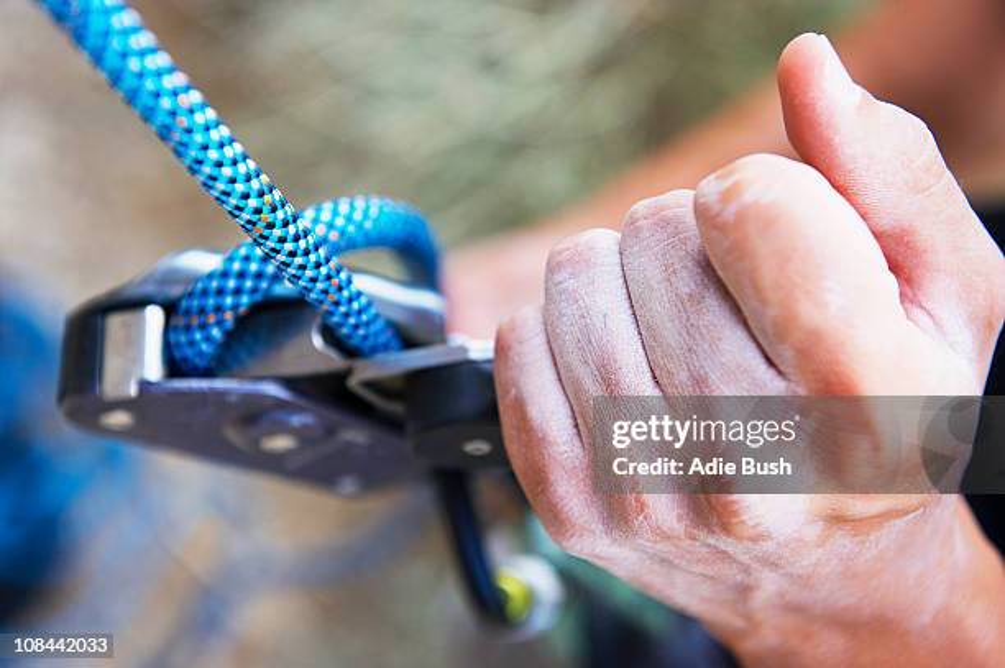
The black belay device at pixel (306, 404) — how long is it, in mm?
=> 125 millimetres.
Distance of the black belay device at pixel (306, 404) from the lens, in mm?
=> 375 millimetres.
